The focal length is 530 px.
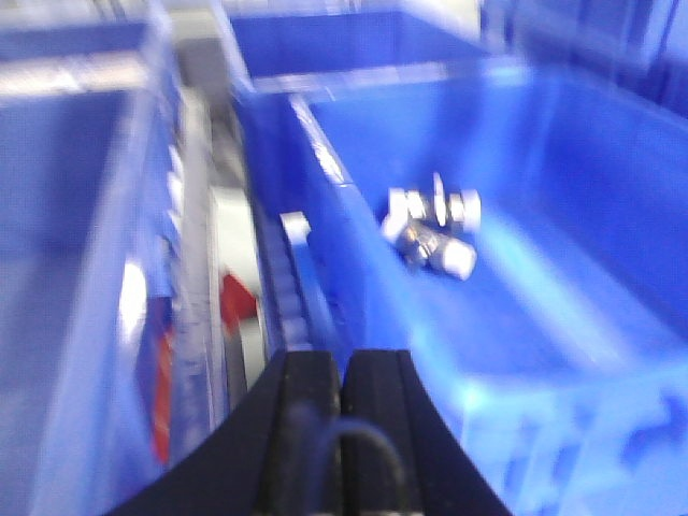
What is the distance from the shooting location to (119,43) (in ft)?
2.762

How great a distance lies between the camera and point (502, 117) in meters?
0.599

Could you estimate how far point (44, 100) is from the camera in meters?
0.487

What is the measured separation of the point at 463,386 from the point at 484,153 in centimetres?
44.7

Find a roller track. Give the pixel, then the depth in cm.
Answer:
(282, 269), 56.0 cm

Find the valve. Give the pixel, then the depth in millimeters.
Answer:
(432, 228), 589 millimeters

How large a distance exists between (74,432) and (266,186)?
1.416 feet

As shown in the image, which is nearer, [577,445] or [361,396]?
[361,396]

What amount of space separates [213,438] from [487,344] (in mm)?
413

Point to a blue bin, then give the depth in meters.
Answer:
(559,356), 0.450 meters

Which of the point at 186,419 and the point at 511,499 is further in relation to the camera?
the point at 186,419

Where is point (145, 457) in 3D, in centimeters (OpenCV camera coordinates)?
(-10.3, 12.3, 29.6)

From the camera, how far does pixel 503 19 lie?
0.992 meters

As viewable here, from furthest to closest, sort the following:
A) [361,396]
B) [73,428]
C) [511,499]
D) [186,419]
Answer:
1. [186,419]
2. [511,499]
3. [73,428]
4. [361,396]

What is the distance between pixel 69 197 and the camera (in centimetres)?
53.5

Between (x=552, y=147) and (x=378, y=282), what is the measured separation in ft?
1.381

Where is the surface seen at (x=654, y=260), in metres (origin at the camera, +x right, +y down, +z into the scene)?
(0.299, 0.024, 0.498)

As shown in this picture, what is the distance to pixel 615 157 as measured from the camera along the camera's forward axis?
53.3 centimetres

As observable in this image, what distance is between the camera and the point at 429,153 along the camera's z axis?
0.603 metres

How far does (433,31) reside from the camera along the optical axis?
0.845 m
